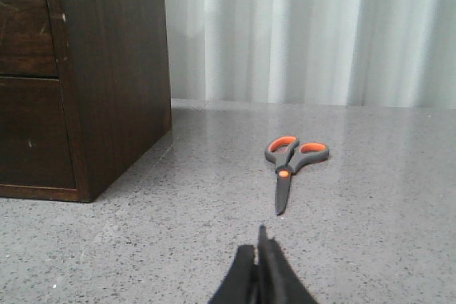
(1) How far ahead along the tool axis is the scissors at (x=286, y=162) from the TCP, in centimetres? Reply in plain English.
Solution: The fingertips would come level with the scissors at (x=286, y=162) after a forward move of 32.8 centimetres.
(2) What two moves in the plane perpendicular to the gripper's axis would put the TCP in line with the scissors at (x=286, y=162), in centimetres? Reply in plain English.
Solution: In the gripper's own frame, pointing the fingers straight at the scissors at (x=286, y=162) calls for a shift of 3.3 centimetres right and 8.5 centimetres down.
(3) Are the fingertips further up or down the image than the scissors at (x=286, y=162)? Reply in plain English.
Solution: The fingertips are further down in the image.
